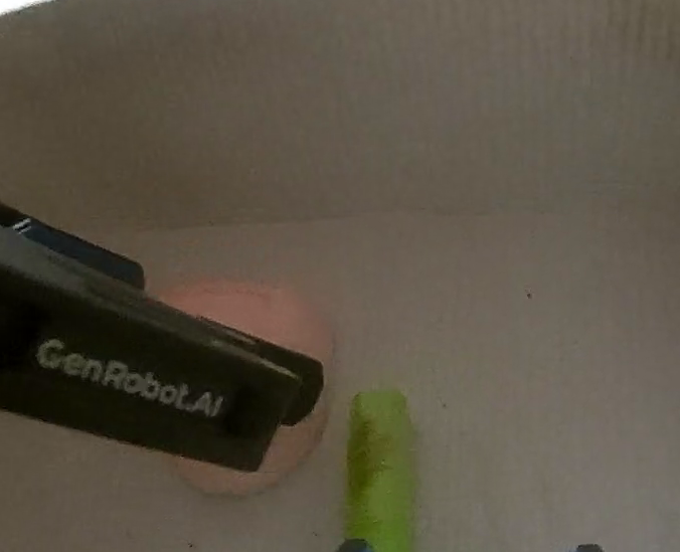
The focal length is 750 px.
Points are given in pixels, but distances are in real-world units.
How far is it from the spot at <158, 164> over to the spot at <655, 84>?
=> 16.9 centimetres
Please compute the straight-line distance between the spot at <163, 222> and the spot at <418, 109>.
=> 11.3 centimetres
How do the spot at <158, 164> and the spot at <542, 320> compare, which is closer to the camera?
=> the spot at <542, 320>
If I'm looking through this camera, how far away is the spot at <268, 153>?
=> 25.6 centimetres
How much distance separates the camera from the spot at <418, 109>?
=> 23.2 centimetres
How far is the spot at <616, 230> from the spot at <268, 153>?
=> 12.2 centimetres
